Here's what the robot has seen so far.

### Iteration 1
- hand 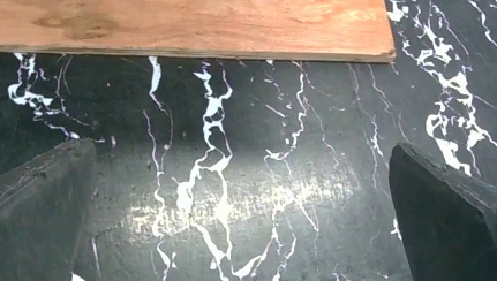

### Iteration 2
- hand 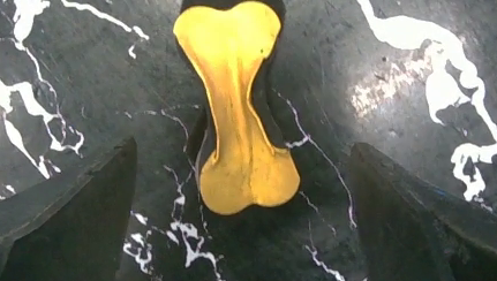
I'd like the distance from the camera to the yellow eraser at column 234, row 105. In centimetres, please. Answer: about 16.8 centimetres
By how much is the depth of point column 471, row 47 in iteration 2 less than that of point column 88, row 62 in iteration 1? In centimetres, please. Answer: 18.3 centimetres
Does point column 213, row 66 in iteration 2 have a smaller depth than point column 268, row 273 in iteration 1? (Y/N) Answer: Y
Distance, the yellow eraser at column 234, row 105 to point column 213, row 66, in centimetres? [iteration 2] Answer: about 1.5 centimetres
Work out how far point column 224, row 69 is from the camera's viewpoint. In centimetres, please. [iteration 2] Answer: about 16.4 centimetres
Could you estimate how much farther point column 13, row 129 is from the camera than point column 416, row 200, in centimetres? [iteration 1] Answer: about 21.2 centimetres
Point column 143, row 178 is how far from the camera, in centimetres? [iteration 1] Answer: about 35.1 centimetres
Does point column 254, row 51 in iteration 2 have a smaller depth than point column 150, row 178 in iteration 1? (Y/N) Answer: Y
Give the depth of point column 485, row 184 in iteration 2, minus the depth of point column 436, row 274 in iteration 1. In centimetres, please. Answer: 8.0 centimetres
